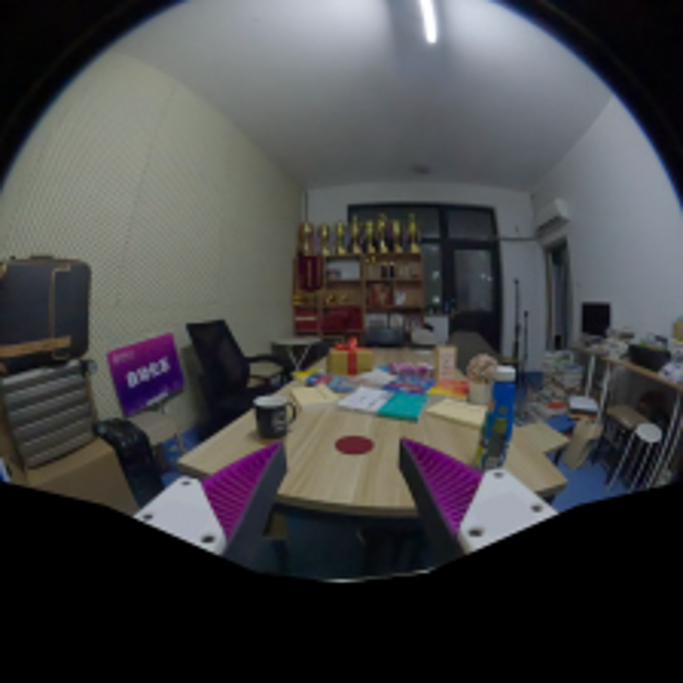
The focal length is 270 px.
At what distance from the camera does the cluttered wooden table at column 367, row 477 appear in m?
roughly 0.48 m
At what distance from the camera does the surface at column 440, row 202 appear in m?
roughly 3.42 m
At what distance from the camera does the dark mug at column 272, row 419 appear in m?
roughly 0.58 m
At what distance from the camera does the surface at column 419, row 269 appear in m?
roughly 3.41 m
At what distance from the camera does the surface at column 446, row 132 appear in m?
roughly 1.97 m
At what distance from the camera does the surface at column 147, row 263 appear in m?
roughly 1.36 m
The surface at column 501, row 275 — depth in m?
roughly 3.42 m
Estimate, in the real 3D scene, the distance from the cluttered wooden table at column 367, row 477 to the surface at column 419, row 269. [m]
roughly 3.32 m
